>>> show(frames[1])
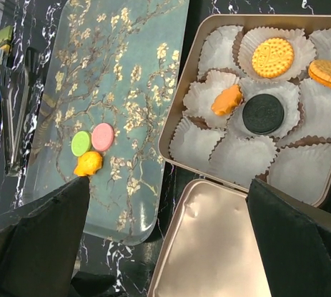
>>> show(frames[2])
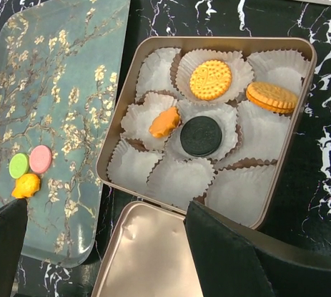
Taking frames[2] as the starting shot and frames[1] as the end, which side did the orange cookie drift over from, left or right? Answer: left
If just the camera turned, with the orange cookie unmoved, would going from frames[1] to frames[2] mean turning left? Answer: no
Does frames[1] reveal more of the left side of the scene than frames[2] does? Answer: yes
